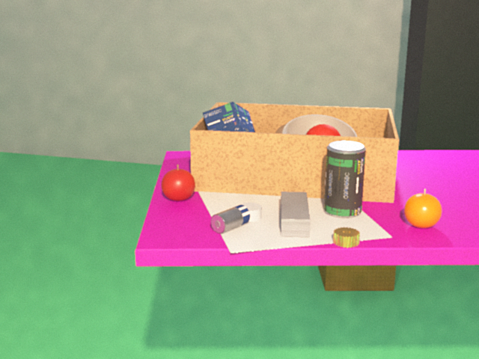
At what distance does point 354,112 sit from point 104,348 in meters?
1.33

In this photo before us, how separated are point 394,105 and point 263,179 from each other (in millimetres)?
2762

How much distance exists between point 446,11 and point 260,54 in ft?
4.38

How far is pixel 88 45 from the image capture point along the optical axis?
4.20 metres

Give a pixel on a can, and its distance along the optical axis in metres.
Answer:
[344,179], 1.114 metres

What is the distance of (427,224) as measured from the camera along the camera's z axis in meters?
1.08

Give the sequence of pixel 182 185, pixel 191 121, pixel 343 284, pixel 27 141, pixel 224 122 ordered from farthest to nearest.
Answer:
pixel 27 141, pixel 191 121, pixel 343 284, pixel 224 122, pixel 182 185

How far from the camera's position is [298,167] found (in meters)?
1.22

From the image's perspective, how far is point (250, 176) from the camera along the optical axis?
1.24 metres

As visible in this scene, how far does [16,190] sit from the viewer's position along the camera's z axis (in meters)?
3.85

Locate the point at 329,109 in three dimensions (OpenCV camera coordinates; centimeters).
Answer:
(19.6, -15.2, 143.7)

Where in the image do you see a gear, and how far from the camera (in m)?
(346, 237), 1.021 m

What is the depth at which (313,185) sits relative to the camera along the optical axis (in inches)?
48.40

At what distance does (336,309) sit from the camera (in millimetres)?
2554

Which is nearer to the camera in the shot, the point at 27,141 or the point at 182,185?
the point at 182,185

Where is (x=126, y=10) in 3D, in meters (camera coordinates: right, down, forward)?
(-0.692, -1.037, 4.068)

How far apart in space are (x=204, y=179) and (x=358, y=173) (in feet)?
1.00

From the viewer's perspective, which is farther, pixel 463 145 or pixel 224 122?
pixel 463 145

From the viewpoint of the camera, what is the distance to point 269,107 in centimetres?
145.7
